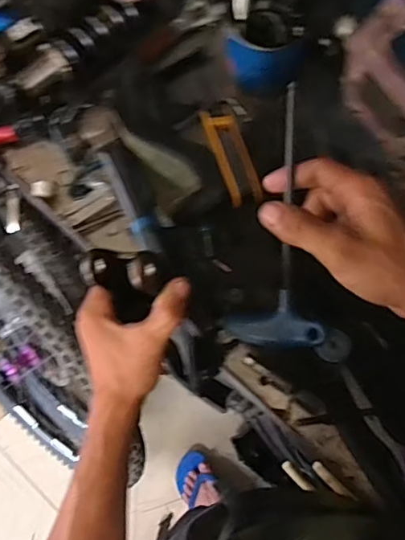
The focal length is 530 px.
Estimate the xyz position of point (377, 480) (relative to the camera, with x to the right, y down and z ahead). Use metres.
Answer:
(0.180, 0.217, 0.533)

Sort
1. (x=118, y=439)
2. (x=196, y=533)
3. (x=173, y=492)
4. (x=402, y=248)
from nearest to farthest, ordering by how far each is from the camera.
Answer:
(x=402, y=248) < (x=118, y=439) < (x=196, y=533) < (x=173, y=492)

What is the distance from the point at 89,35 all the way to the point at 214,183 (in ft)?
0.80

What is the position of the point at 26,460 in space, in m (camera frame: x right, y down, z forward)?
(-0.459, 0.500, 1.337)

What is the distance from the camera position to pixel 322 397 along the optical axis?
1.848ft

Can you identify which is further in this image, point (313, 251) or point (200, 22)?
point (200, 22)

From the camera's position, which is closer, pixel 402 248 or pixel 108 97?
pixel 402 248

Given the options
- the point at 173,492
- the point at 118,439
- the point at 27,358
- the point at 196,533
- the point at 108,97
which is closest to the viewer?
the point at 118,439

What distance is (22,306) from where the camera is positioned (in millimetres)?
817

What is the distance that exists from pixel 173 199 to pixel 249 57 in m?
0.18

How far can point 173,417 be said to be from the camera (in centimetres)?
137.2

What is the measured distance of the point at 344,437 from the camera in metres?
0.55

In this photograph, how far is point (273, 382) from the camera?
1.836 feet

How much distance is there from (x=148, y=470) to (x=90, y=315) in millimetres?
1016

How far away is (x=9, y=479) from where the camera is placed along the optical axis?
1333 mm

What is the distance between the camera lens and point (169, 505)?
4.311 ft

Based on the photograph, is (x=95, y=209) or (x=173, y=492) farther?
(x=173, y=492)

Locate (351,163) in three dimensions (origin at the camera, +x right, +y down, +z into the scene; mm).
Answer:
(178, -126, 645)

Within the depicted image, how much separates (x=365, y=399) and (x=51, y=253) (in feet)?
1.85

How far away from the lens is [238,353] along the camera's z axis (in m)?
0.57

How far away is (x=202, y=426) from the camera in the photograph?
1.36m

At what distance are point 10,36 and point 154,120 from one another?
0.652 feet

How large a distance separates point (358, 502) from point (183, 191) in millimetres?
384
